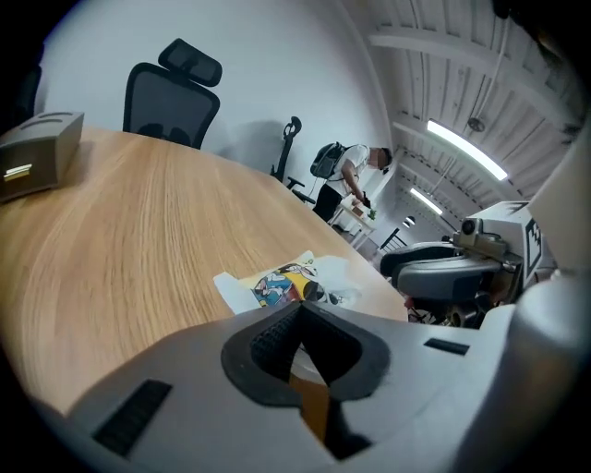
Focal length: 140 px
The depth at the pack at (x=282, y=282) is 0.125 meters.
Given the spot at (x=298, y=104) and the spot at (x=380, y=125), the farther one from the lens is the spot at (x=380, y=125).
The spot at (x=218, y=207) has a depth from the camera of 0.219 meters.
Of the spot at (x=271, y=235) and the spot at (x=241, y=269), nearest the camera position is the spot at (x=241, y=269).
